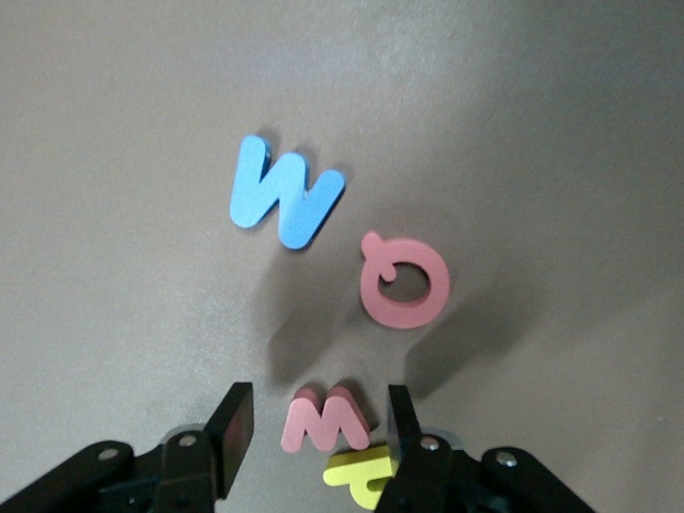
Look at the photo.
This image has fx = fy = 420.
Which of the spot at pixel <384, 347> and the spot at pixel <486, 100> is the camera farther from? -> The spot at pixel <384, 347>
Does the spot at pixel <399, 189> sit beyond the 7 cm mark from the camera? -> Yep
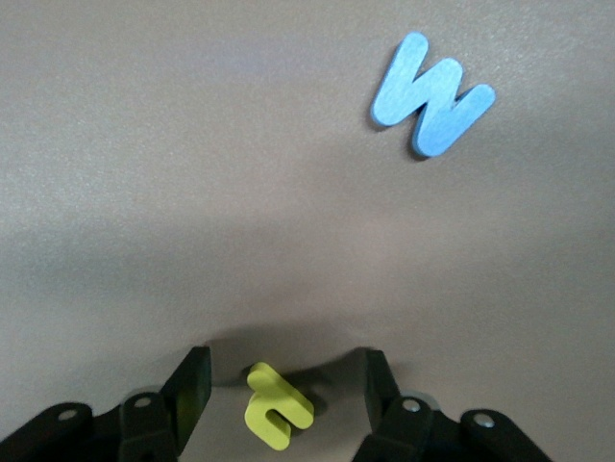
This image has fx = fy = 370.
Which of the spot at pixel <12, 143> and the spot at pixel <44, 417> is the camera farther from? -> The spot at pixel <12, 143>
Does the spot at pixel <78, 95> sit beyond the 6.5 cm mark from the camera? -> Yep
